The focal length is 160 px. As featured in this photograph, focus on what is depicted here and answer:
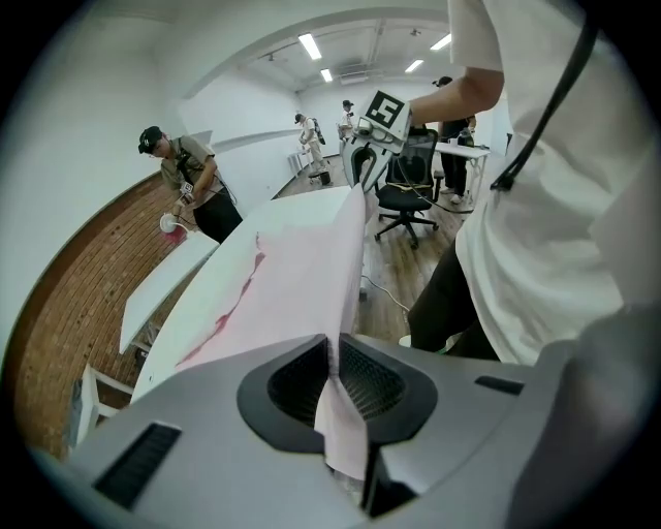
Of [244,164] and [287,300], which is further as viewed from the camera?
[244,164]

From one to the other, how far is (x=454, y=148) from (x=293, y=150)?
453.7cm

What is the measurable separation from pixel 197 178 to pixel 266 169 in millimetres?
2512

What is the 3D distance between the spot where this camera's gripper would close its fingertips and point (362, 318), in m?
1.02

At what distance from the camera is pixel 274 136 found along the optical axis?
3.15 meters

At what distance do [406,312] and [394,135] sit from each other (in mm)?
1039

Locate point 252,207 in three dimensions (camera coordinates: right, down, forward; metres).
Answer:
(-1.429, -0.996, 2.590)

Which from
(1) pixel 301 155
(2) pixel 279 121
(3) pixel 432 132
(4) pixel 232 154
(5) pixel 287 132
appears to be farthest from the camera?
(1) pixel 301 155

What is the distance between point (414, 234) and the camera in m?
1.34

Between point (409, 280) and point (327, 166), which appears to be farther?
point (327, 166)

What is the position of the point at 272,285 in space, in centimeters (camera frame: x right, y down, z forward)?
(-14.6, 5.9, 37.1)

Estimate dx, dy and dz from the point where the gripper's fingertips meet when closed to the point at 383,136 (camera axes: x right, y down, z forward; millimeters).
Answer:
(89, -285, 126)

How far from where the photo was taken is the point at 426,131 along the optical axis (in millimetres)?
1031

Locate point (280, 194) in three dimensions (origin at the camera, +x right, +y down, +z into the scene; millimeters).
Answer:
(-1215, -1612, 3491)

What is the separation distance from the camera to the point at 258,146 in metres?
2.65

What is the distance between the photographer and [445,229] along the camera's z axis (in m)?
1.43

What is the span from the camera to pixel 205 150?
83.1 centimetres

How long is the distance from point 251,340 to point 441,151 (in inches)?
80.40

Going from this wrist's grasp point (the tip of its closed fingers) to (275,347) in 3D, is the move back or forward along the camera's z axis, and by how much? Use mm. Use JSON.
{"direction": "back", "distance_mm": 28}

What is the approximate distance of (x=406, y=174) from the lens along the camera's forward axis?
136.2 centimetres

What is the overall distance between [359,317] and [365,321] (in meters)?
0.05

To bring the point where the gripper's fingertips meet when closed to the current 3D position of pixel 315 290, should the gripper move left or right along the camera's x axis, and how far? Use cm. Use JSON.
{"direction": "left", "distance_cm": 4.2}

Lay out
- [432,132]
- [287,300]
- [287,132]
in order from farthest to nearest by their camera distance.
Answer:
[287,132] → [432,132] → [287,300]

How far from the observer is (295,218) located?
2.053 ft

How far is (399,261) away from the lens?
1.31 metres

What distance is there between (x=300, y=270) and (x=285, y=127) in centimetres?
516.7

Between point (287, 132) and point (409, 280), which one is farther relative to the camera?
point (287, 132)
